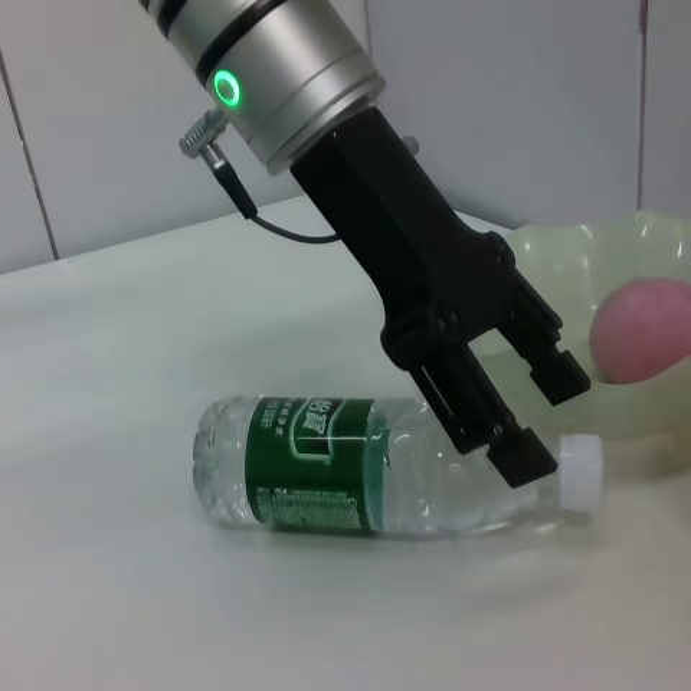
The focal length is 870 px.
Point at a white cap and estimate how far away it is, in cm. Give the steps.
Location: (582, 452)
Endpoints: (580, 435), (580, 511)
Size in pixels = 511 - 435 = 76 px
Physical size ≈ 3.2 cm
Distance = focal length × physical size / size in pixels = 870 × 3.2 / 76 = 36.6 cm
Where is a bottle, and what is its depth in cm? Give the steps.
Location: (349, 467)
Endpoints: (194, 461), (600, 473)
Size in pixels = √((600 - 194)² + (473 - 461)²) = 406 px
Physical size ≈ 17.5 cm
Distance = focal length × physical size / size in pixels = 870 × 17.5 / 406 = 37.5 cm
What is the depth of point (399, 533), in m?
0.381
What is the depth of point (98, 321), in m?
0.691
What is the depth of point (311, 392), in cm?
53.6
